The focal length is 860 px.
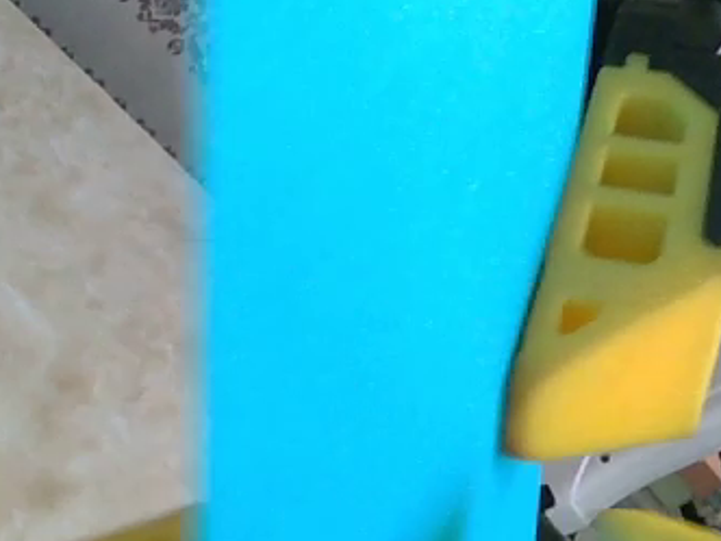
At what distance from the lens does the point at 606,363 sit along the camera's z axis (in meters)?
0.108

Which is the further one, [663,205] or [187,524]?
[663,205]

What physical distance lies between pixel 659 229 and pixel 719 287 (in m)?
0.012

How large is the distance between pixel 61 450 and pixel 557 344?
392mm

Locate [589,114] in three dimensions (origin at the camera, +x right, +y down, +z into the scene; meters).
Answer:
(0.035, -0.024, 0.129)

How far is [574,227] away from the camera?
0.383 feet

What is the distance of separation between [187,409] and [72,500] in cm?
11.3

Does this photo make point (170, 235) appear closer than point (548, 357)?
No

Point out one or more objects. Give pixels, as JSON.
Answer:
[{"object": "paper", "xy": [381, 144]}]

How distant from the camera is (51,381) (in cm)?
46.9

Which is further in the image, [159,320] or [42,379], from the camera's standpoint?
[159,320]

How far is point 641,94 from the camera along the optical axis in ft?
0.425

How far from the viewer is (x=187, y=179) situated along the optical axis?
0.701m

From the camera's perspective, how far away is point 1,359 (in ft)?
1.485

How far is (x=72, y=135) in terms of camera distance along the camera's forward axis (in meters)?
0.618

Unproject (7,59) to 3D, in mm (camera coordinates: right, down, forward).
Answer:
(-250, -150, 612)

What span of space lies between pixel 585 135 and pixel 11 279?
43.2 cm

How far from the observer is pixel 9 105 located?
584 millimetres
